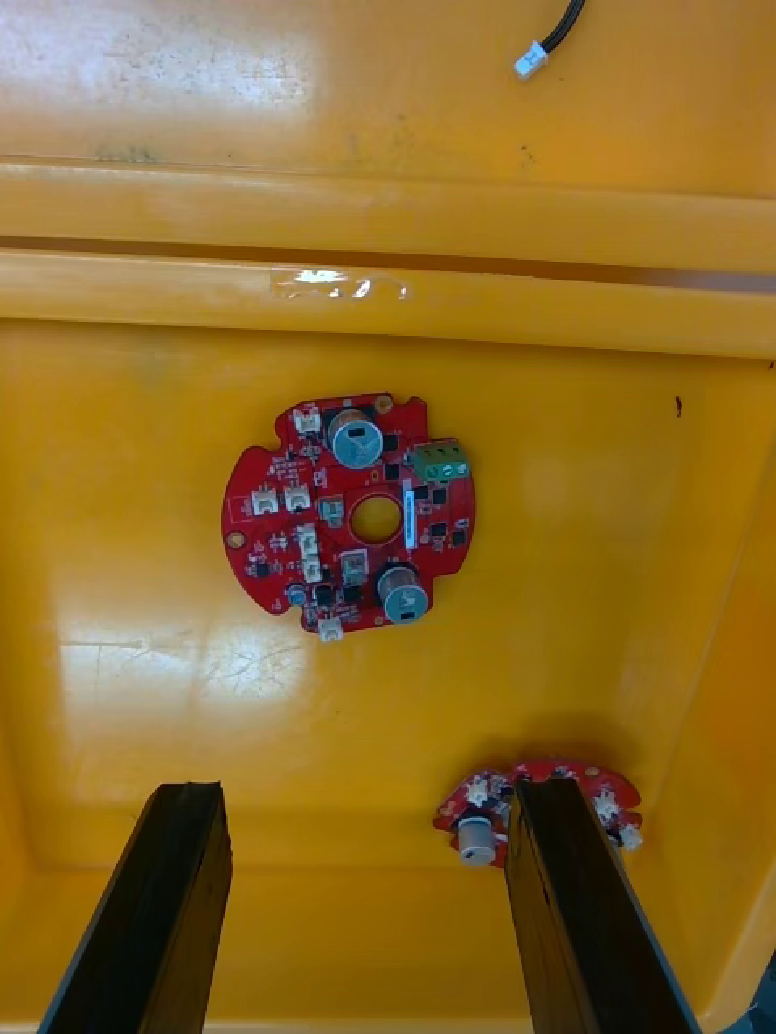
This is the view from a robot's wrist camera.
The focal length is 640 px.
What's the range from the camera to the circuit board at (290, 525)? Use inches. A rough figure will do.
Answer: 9 inches.
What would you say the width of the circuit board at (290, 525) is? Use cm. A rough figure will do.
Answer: 9 centimeters.
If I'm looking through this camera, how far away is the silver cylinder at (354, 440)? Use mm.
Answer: 198 millimeters.
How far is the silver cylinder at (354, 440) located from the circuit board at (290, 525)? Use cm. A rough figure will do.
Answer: 4 centimeters.
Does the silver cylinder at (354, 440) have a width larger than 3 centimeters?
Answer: No.
